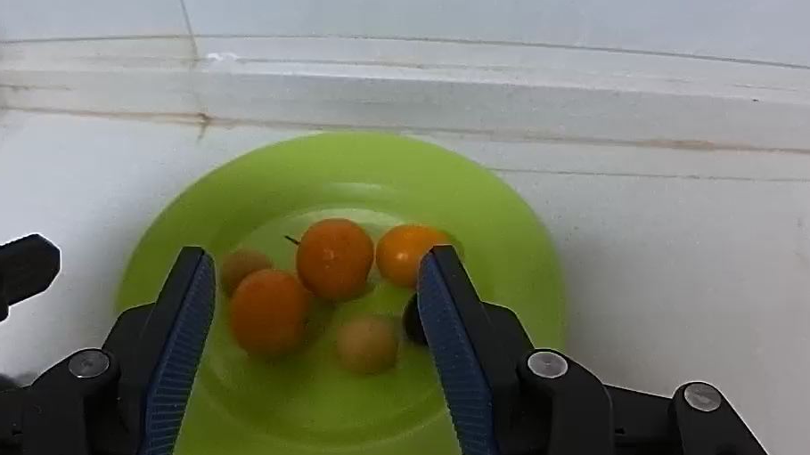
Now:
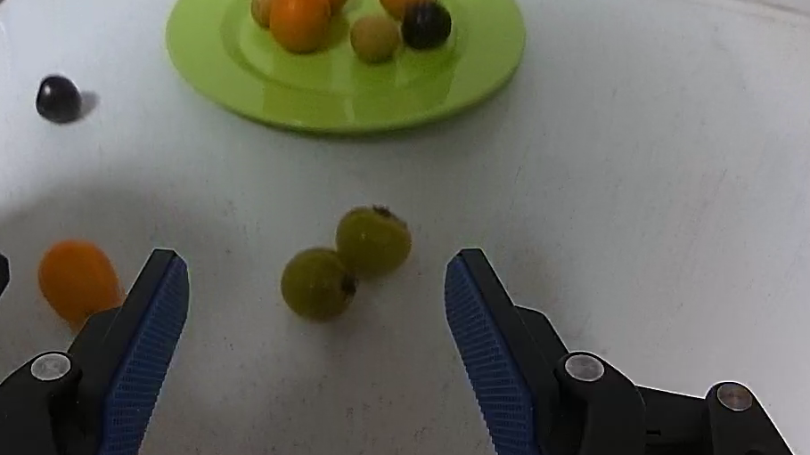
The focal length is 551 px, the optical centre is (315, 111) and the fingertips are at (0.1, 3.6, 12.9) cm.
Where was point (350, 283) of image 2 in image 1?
out of view
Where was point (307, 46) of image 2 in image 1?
[285, 349]
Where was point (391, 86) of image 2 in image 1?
[389, 421]
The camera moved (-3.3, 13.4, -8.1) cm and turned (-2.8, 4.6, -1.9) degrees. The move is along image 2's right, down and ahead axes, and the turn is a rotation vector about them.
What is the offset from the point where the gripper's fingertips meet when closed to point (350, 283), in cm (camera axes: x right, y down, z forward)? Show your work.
Match in image 1: out of view, so can't triangulate
Estimated depth ≈ 18.9 cm
Right of the camera ≈ 1.2 cm
Down from the camera ≈ 6.1 cm
From the fingertips = (right, down, depth) - fingertips = (1.2, 6.1, 18.9) - (0.1, 3.6, 12.9) = (1.1, 2.5, 6.0) cm
Between the fingers? no
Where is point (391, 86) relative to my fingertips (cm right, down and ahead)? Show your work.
Match in image 1: (389, 421)
Lens distortion: too large to triangulate
Estimated depth ≈ 29.6 cm
Right of the camera = (x - centre x) · depth / focal length = (391 - 315) · 29.6 / 551 = 4.1 cm
Down from the camera = (y - centre y) · depth / focal length = (86 - 111) · 29.6 / 551 = -1.3 cm
From the fingertips = (right, down, depth) - fingertips = (4.1, -1.3, 29.6) - (0.1, 3.6, 12.9) = (4.0, -4.9, 16.7) cm
Between the fingers? no
